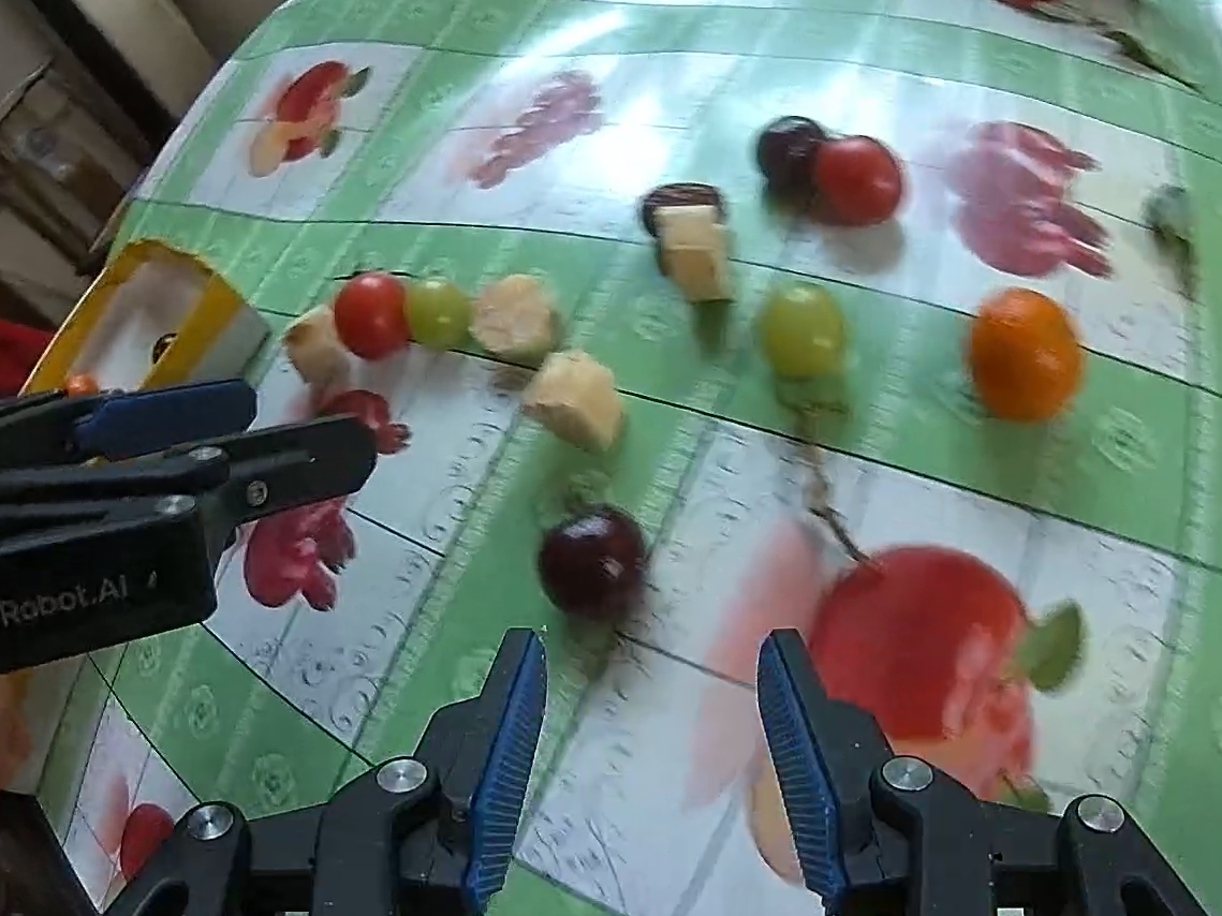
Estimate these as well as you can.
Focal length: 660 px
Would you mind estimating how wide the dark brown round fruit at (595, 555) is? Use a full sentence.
The width of the dark brown round fruit at (595, 555) is 0.027m.
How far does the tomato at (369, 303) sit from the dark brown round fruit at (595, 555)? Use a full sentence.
Measured point to point, the dark brown round fruit at (595, 555) and the tomato at (369, 303) are 0.135m apart.
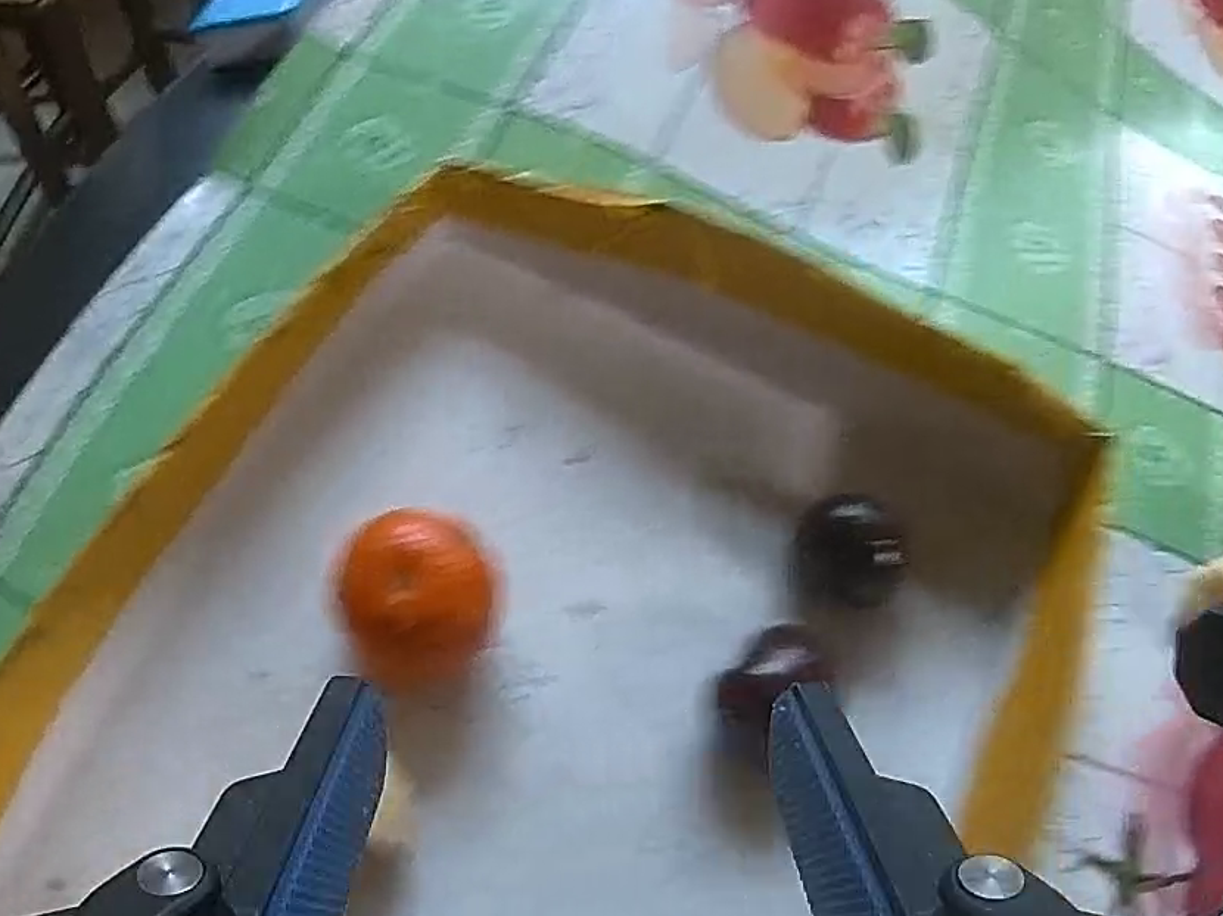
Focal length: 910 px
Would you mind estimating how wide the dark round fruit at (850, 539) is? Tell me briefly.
The width of the dark round fruit at (850, 539) is 0.025m.
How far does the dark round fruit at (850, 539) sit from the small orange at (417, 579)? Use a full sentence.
Measured point to point, the small orange at (417, 579) and the dark round fruit at (850, 539) are 0.094m apart.
